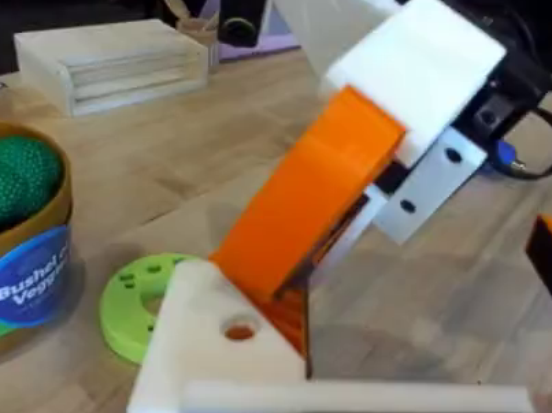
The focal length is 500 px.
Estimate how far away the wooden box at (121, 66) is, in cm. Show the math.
True size ≈ 21.1 cm
Edge pixels: (21, 77), (207, 57)
Size in the image = √((207 − 21)² + (77 − 57)²) = 187 px
Depth = focal length × true size ÷ size in the image = 500 × 21.1 ÷ 187 = 56.4 cm
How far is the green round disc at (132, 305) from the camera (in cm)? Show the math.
True size ≈ 7.5 cm
Edge pixels: (111, 347), (159, 254)
Size in the image = √((159 − 111)² + (347 − 254)²) = 105 px
Depth = focal length × true size ÷ size in the image = 500 × 7.5 ÷ 105 = 35.7 cm
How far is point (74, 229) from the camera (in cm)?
40.1
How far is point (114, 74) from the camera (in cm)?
56.5
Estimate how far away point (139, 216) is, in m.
0.426
